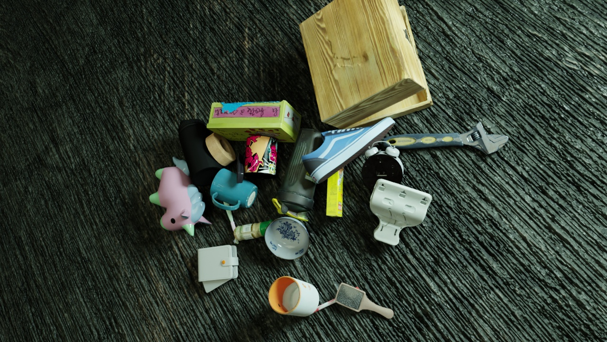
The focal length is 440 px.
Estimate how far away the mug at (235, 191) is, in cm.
113.6
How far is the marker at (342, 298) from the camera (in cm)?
102.8
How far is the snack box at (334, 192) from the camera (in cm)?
106.8
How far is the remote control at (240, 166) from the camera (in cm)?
114.1
